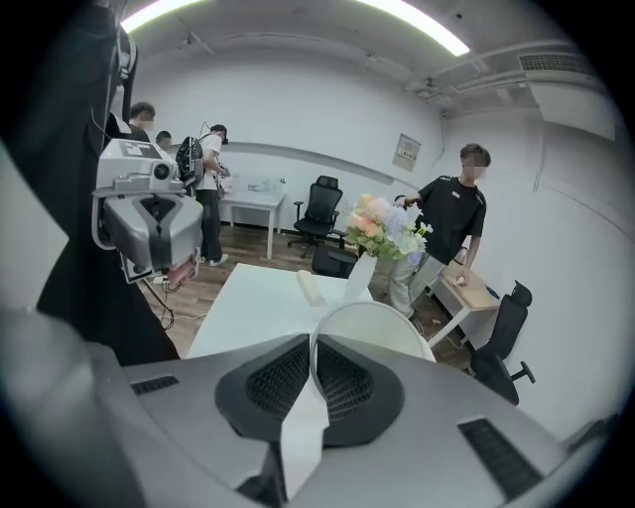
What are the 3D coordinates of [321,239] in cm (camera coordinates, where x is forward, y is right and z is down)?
(274.8, 13.2, -38.1)

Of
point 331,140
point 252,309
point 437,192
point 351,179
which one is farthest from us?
point 351,179

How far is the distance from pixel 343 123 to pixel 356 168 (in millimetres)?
731

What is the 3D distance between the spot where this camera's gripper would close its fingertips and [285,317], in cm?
39.4

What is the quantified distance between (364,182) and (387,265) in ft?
5.12

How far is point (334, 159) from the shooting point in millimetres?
2111

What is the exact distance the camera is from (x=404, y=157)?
2034mm

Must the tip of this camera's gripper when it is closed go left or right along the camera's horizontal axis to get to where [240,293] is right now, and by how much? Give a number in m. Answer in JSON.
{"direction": "left", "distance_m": 0.261}

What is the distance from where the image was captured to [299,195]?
240.6cm

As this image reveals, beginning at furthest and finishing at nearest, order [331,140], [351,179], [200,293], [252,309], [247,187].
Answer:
[351,179] > [331,140] > [247,187] > [200,293] > [252,309]

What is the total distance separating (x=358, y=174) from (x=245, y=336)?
2.67 meters

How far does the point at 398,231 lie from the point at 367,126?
100.67 inches

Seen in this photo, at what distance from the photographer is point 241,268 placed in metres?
0.60

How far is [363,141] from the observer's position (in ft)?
6.28

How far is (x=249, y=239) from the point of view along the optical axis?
231.1 centimetres

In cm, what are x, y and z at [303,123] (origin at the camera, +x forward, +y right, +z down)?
(173.9, -17.1, -200.3)

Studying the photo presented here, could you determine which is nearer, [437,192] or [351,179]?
[437,192]

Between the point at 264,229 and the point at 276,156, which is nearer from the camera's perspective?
the point at 276,156

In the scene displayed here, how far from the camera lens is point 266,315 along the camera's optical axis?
0.46 m

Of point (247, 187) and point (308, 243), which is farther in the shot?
point (308, 243)

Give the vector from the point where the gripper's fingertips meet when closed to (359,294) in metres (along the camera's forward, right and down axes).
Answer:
(0.430, 0.174, 0.074)

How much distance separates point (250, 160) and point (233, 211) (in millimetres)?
948

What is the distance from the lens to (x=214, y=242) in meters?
1.50

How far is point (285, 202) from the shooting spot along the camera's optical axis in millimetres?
2453

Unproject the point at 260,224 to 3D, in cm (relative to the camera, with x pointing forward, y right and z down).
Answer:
(262.9, -100.2, -65.4)

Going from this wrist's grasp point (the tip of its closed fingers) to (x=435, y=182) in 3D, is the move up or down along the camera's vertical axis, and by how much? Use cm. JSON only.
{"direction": "up", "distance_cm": 74.0}

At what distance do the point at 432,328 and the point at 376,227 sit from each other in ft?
6.75
